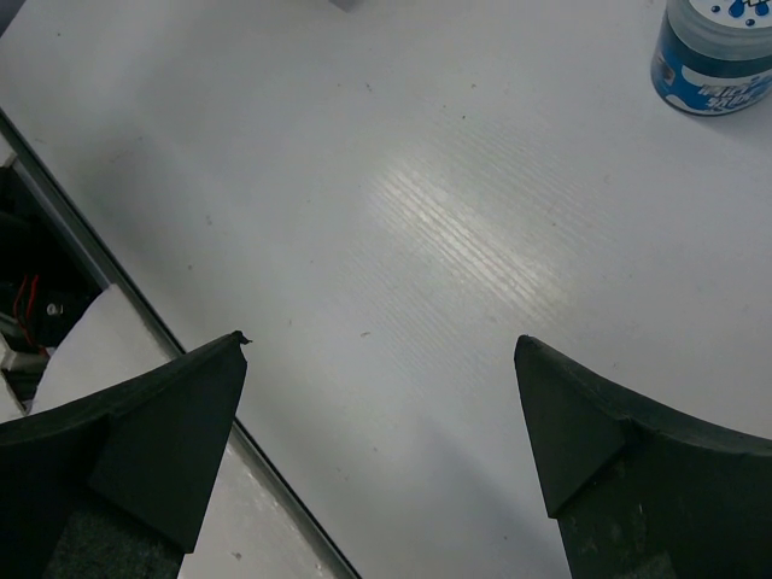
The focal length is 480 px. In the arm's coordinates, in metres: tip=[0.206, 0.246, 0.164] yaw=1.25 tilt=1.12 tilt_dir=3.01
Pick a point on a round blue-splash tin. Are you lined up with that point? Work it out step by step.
Round blue-splash tin: at (712, 65)
Where the gripper would land if lowered straight down: (475, 366)
Error right in the image: about 0.128 m
Error up in the image: about 0.136 m
Image right, in the arm's axes = (cos(yaw), sin(yaw)) = (cos(1.25), sin(1.25)) = (0.315, 0.949)
Image up, in the arm's axes = (-sin(yaw), cos(yaw)) = (-0.949, 0.315)
Move = error right * image right + error up * image up = 0.128 * (0.315, 0.949) + 0.136 * (-0.949, 0.315) = (-0.089, 0.164) m
Target = tip + move = (0.206, 0.246) + (-0.089, 0.164) = (0.117, 0.410) m
Length of the move = sqrt((-0.089)^2 + 0.164^2) = 0.187 m
Lined up (within 0.02 m)? 0.187 >= 0.02, so no
